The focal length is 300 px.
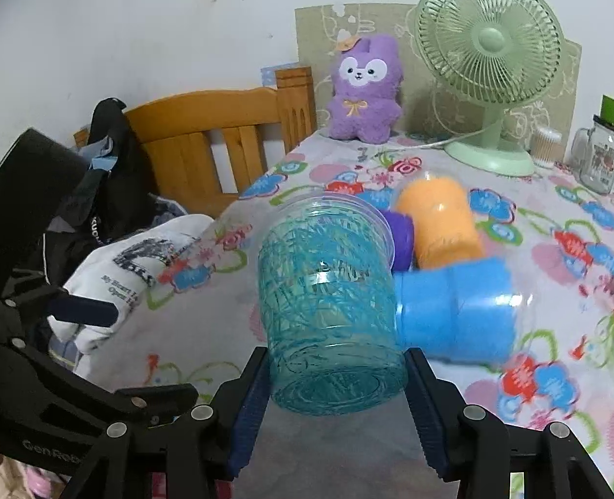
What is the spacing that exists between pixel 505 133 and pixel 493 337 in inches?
22.06

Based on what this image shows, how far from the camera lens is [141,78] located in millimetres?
686

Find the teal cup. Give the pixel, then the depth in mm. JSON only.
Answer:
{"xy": [331, 305], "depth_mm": 102}

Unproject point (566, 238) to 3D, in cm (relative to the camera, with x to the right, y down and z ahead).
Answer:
(30.3, -2.2, 25.5)

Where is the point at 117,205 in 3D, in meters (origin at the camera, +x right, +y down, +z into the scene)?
(-0.531, -0.132, 0.712)

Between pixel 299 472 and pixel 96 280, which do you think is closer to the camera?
pixel 299 472

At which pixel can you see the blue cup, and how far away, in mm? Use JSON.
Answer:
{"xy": [457, 315], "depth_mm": 140}

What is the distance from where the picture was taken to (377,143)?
1.694ft

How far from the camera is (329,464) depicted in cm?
13.2

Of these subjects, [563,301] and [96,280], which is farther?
[96,280]

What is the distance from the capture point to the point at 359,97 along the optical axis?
479 mm

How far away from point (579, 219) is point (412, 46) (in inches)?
17.09

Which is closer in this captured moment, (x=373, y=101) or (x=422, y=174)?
(x=422, y=174)

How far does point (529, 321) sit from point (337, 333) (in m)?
0.187

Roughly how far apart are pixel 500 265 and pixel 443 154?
0.391m

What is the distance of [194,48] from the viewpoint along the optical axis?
60.1 centimetres

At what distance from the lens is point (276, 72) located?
548mm

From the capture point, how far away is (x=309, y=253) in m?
0.116

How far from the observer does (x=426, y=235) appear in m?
0.212
